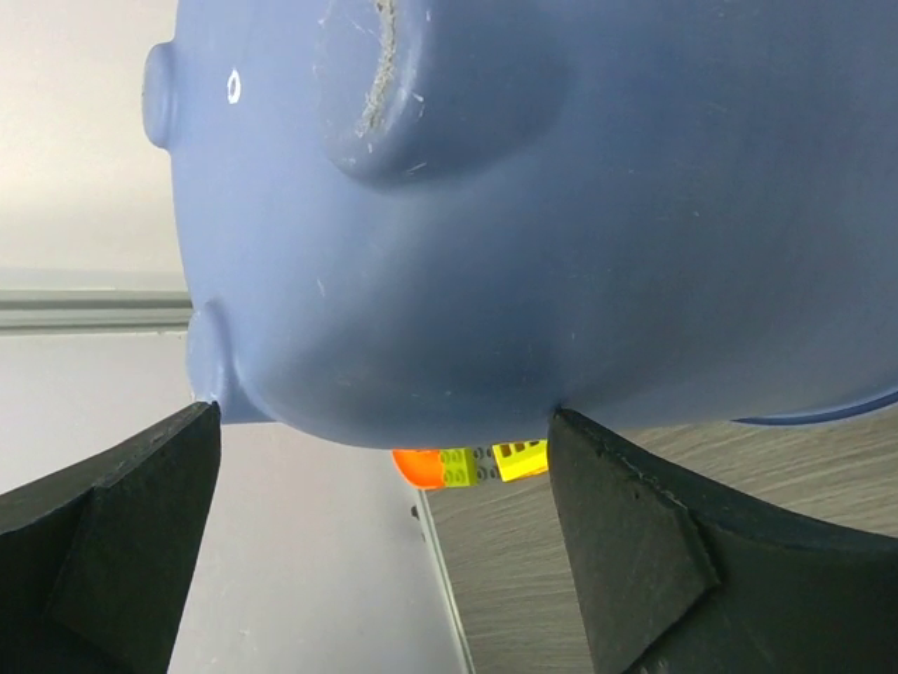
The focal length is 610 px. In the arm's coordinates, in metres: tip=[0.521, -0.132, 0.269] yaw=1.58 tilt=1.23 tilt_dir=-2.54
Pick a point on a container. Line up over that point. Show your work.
Container: pixel (618, 209)
Going straight down, the gripper lands at: (382, 413)
Offset right in the picture ≈ 0.054 m
Offset up in the picture ≈ 0.042 m
Picture right, in the arm's axes = (cos(yaw), sin(yaw)) = (cos(1.58), sin(1.58)) = (-0.009, 1.000)
Picture up, in the arm's axes = (-sin(yaw), cos(yaw)) = (-1.000, -0.009)
Move = offset right · picture right + offset up · picture up = 0.054 · (-0.009, 1.000) + 0.042 · (-1.000, -0.009) = (-0.042, 0.054) m
Goal = tip + move = (0.521, -0.132) + (-0.042, 0.054) = (0.479, -0.078) m
Length of the move = √((-0.042)² + 0.054²) = 0.068 m
Lined up already (within 0.02 m)? 0.068 ≥ 0.02, so no
